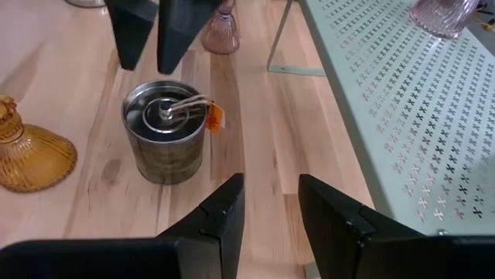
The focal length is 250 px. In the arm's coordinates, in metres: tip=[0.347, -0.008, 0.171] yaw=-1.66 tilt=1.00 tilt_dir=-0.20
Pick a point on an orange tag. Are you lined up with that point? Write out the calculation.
Orange tag: pixel (215, 122)
Going straight down, the gripper lands at: (230, 262)
Offset right in the image ≈ -0.031 m
Offset up in the image ≈ 0.129 m
Image right, in the arm's axes = (cos(yaw), sin(yaw)) = (cos(-1.66), sin(-1.66)) = (-0.089, -0.996)
Image up, in the arm's axes = (-sin(yaw), cos(yaw)) = (0.996, -0.089)
Move = offset right × image right + offset up × image up = -0.031 × (-0.089, -0.996) + 0.129 × (0.996, -0.089) = (0.131, 0.019) m
Target = tip + move = (0.347, -0.008) + (0.131, 0.019) = (0.478, 0.011) m
Distance to move = √(0.131² + 0.019²) = 0.132 m
Lined up (within 0.02 m)? 0.132 ≥ 0.02, so no
